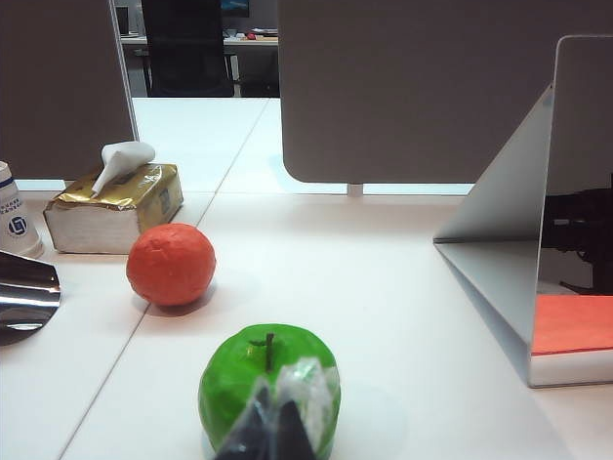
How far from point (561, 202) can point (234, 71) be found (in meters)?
3.535

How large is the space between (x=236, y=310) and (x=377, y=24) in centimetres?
36.8

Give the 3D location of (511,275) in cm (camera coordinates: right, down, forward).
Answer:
(19.3, 4.3, 41.4)

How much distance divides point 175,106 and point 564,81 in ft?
3.537

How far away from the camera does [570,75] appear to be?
0.847ft

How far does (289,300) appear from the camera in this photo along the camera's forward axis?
406 mm

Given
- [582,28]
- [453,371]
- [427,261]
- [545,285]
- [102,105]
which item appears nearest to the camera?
[545,285]

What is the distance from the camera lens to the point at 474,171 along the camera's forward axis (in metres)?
0.604

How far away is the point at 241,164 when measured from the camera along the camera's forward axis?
762 millimetres

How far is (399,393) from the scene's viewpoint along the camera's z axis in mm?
307

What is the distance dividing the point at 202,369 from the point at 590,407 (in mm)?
269

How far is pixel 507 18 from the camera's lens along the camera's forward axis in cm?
51.4

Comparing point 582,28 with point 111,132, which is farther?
point 111,132

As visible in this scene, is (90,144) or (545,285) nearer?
(545,285)

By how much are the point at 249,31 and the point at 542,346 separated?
3.626 metres

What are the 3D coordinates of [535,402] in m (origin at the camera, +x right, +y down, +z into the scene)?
(0.154, 0.116, 0.296)

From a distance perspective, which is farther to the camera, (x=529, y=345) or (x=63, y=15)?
(x=63, y=15)

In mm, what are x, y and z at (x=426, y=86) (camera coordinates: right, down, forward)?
(150, -180, 554)

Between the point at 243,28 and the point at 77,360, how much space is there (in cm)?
367.0

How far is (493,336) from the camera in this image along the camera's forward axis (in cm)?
35.7

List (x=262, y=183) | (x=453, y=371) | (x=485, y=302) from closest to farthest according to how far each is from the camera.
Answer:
(x=453, y=371)
(x=485, y=302)
(x=262, y=183)

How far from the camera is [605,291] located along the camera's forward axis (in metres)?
0.289

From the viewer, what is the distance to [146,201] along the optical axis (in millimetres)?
488
